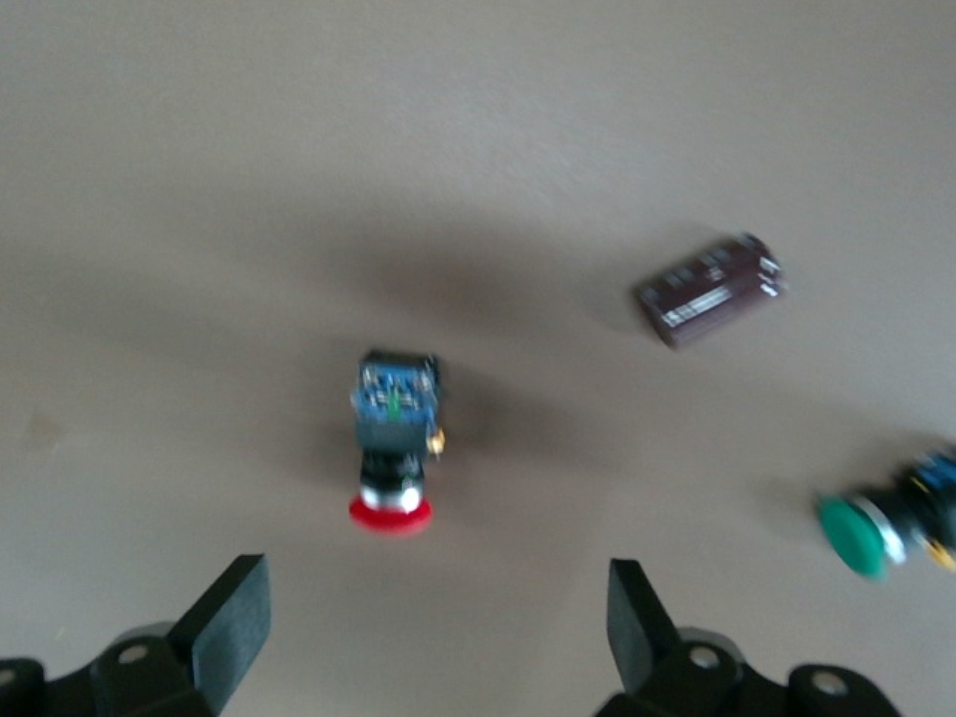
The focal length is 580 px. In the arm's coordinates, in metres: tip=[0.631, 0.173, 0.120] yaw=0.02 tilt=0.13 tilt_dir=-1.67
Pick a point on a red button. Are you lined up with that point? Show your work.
Red button: at (395, 448)
Going straight down, the gripper lands at: (460, 425)
Error right in the picture ≈ -0.027 m
Error up in the picture ≈ -0.001 m
Picture right, in the arm's axes = (cos(yaw), sin(yaw)) = (cos(0.02), sin(0.02)) = (1.000, 0.020)
Picture up, in the arm's axes = (-sin(yaw), cos(yaw)) = (-0.020, 1.000)
Move = error right · picture right + error up · picture up = -0.027 · (1.000, 0.020) + (-0.001) · (-0.020, 1.000) = (-0.027, -0.002) m
Target = tip + move = (0.631, 0.173) + (-0.027, -0.002) = (0.604, 0.171) m
Length of the move = √((-0.027)² + (-0.002)²) = 0.027 m
Lined up (within 0.02 m)? 0.027 ≥ 0.02, so no
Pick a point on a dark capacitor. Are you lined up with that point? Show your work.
Dark capacitor: at (711, 290)
Going straight down, the gripper lands at: (460, 425)
Error right in the picture ≈ 0.106 m
Error up in the picture ≈ 0.067 m
Picture right, in the arm's axes = (cos(yaw), sin(yaw)) = (cos(0.02), sin(0.02)) = (1.000, 0.020)
Picture up, in the arm's axes = (-sin(yaw), cos(yaw)) = (-0.020, 1.000)
Move = error right · picture right + error up · picture up = 0.106 · (1.000, 0.020) + 0.067 · (-0.020, 1.000) = (0.105, 0.069) m
Target = tip + move = (0.631, 0.173) + (0.105, 0.069) = (0.736, 0.242) m
Length of the move = √(0.105² + 0.069²) = 0.126 m
Lined up (within 0.02 m)? 0.126 ≥ 0.02, so no
